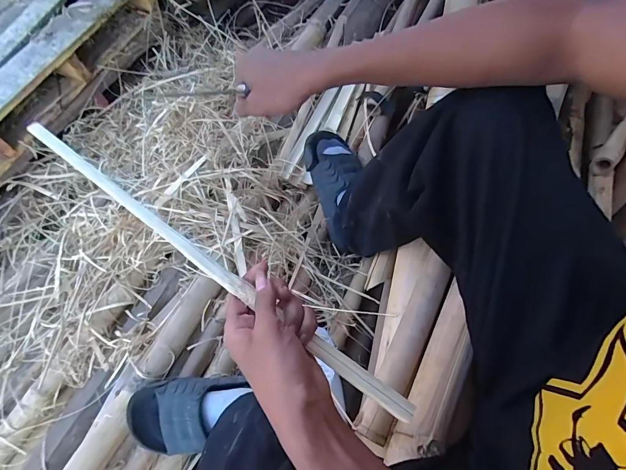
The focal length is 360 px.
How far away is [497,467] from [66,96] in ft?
4.12

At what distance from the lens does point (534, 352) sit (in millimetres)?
396

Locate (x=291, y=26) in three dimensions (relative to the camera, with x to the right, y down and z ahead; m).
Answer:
(-0.061, -0.606, 1.054)

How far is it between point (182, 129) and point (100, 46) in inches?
20.24

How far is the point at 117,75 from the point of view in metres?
1.06

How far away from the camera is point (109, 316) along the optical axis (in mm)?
734

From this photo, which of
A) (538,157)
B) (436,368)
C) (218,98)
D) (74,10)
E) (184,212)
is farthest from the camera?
(74,10)

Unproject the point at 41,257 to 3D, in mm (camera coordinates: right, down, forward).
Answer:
(-611, 50, 813)

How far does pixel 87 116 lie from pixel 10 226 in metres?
0.36

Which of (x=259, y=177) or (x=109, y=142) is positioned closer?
(x=259, y=177)

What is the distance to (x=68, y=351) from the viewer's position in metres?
0.68

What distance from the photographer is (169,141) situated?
82.3 cm

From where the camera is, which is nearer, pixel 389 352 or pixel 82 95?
pixel 389 352

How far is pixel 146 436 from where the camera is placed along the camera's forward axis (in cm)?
57.9

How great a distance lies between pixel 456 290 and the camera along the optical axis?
18.93 inches

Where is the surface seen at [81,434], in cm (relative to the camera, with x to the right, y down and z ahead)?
(-40.1, 34.5, 62.6)

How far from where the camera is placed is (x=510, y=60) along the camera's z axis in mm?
316

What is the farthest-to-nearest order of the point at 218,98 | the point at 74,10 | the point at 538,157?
the point at 74,10 > the point at 218,98 > the point at 538,157

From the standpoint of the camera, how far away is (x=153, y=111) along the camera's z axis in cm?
94.2

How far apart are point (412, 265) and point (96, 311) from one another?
600mm

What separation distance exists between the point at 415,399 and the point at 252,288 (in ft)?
0.83

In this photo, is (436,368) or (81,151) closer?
(436,368)

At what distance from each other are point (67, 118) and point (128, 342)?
0.73 m
